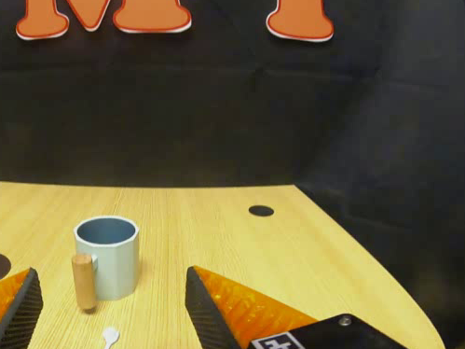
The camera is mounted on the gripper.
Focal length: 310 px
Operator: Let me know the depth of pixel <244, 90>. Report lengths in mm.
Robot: Measured from the camera, pixel <244, 90> is 630 mm away.
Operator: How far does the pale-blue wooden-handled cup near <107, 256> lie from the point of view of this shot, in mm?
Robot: From the lens, the pale-blue wooden-handled cup near <107, 256> is about 293 mm away.
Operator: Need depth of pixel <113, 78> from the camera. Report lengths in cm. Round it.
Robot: In this image, the depth of pixel <113, 78> is roughly 55 cm.
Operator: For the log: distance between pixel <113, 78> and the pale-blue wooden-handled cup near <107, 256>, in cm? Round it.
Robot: The Euclidean distance from pixel <113, 78> to the pale-blue wooden-handled cup near <107, 256> measures 43 cm.
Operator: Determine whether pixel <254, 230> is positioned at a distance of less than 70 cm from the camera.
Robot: yes
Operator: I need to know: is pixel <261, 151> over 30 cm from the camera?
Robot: yes
